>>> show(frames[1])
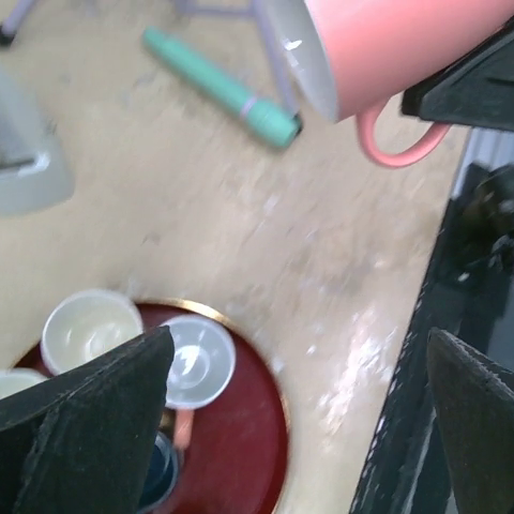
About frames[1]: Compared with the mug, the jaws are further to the left in the image.
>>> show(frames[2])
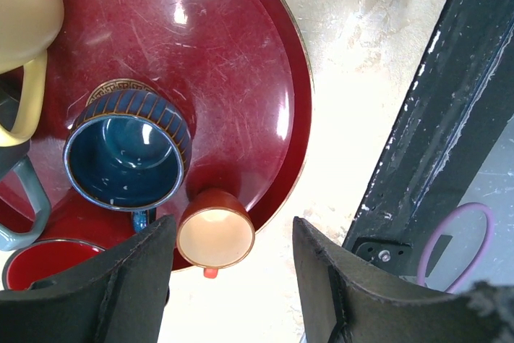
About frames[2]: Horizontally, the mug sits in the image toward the left.
